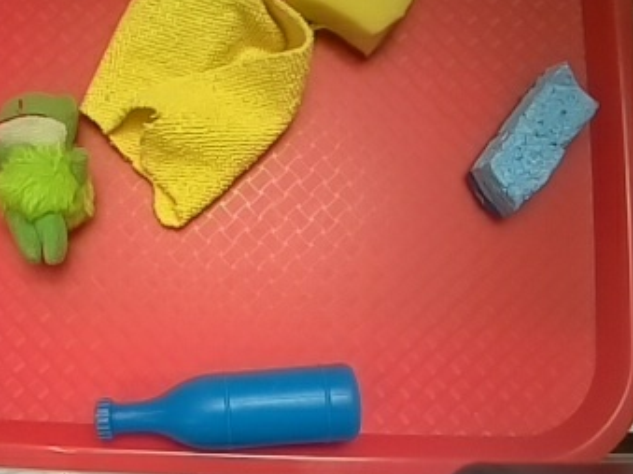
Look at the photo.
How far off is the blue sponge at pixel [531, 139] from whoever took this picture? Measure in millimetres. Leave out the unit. 296
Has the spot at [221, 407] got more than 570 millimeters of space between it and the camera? no
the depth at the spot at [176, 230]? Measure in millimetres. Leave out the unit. 277
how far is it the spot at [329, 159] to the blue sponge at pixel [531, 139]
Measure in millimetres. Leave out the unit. 88
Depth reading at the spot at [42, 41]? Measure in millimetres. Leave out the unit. 283
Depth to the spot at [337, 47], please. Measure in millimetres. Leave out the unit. 307
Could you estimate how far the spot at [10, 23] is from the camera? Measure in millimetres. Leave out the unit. 282
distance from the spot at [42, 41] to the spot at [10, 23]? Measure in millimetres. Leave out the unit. 19
